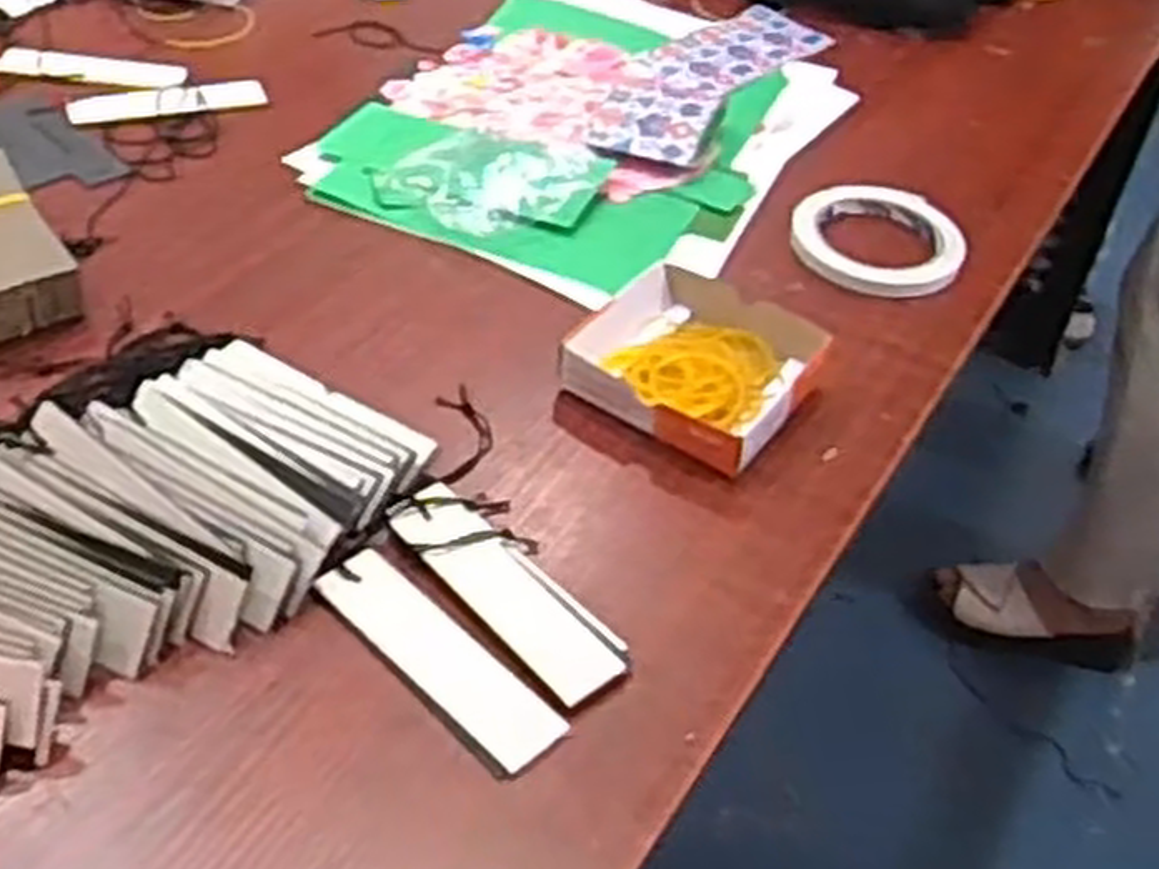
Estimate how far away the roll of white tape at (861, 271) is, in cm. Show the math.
Edges: (789, 222), (967, 258)
Actual span ≈ 11.3 cm
Span in pixels = √((967 − 789)² + (258 − 222)²) = 182 px
Focal length ≈ 1310 px
Depth = focal length × actual span / span in pixels = 1310 × 11.3 / 182 = 81.3 cm
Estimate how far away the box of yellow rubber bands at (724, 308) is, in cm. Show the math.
Edges: (593, 314), (789, 419)
Actual span ≈ 11.7 cm
Span in pixels = √((789 − 593)² + (419 − 314)²) = 222 px
Depth = focal length × actual span / span in pixels = 1310 × 11.7 / 222 = 69.0 cm
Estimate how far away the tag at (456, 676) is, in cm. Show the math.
Edges: (336, 569), (543, 756)
Actual span ≈ 11.6 cm
Span in pixels = √((543 − 336)² + (756 − 569)²) = 279 px
Depth = focal length × actual span / span in pixels = 1310 × 11.6 / 279 = 54.5 cm
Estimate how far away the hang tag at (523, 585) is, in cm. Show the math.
Edges: (409, 500), (608, 688)
Actual span ≈ 12.1 cm
Span in pixels = √((608 − 409)² + (688 − 500)²) = 274 px
Depth = focal length × actual span / span in pixels = 1310 × 12.1 / 274 = 57.9 cm
